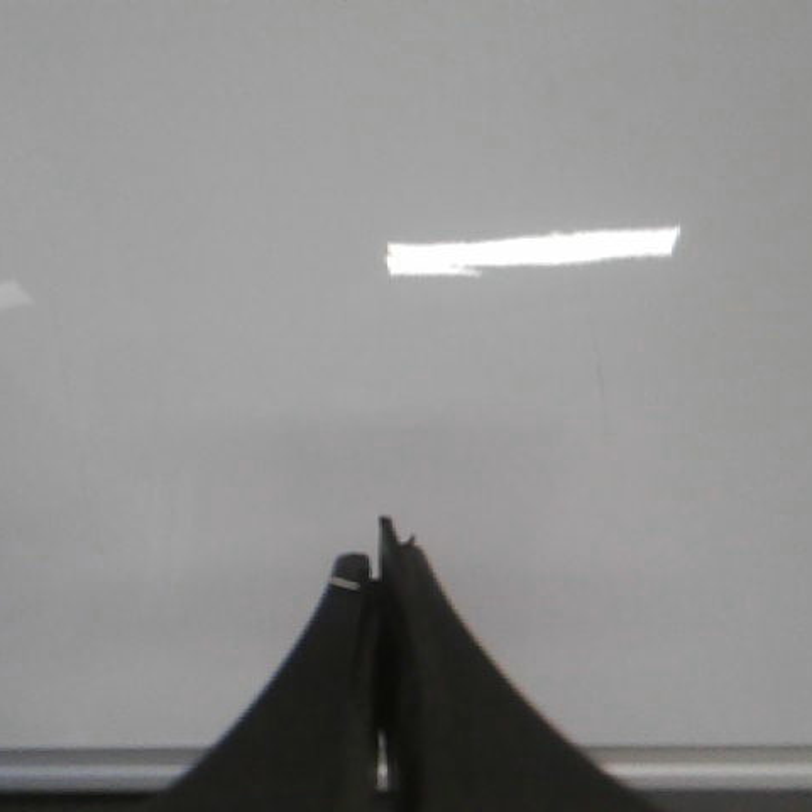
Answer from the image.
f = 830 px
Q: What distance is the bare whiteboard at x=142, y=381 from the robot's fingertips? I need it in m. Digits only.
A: 0.265
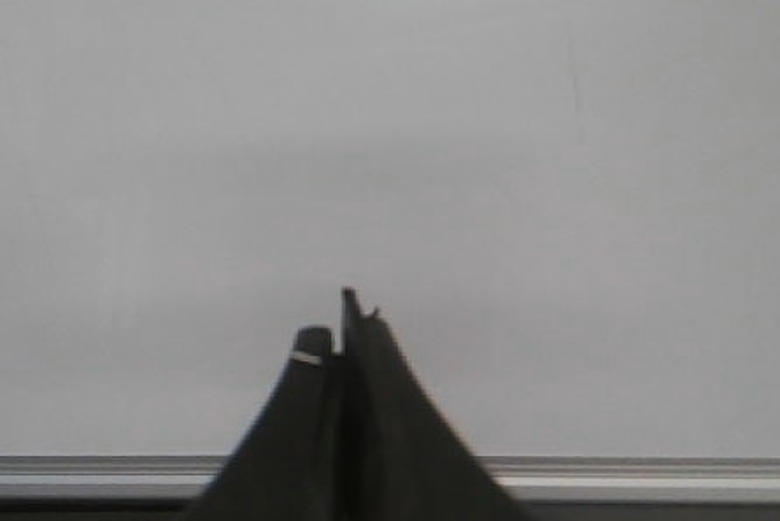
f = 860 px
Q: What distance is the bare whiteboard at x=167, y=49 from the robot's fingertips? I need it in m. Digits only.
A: 0.250
